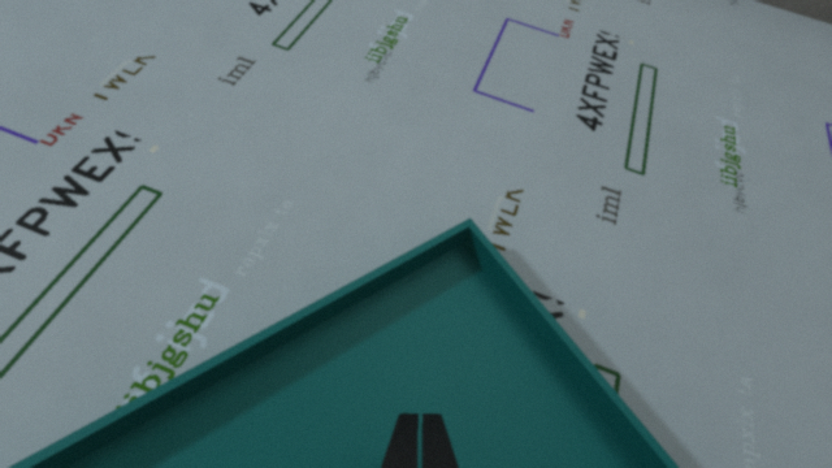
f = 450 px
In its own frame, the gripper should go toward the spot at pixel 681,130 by 0.15 metres to the right and 0.05 metres up.
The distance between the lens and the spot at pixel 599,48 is 0.29 metres.
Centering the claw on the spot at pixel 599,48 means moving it 0.11 metres to the right and 0.09 metres up.
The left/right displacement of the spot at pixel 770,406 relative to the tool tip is 0.14 metres to the right.
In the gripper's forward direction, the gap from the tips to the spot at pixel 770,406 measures 0.04 metres.
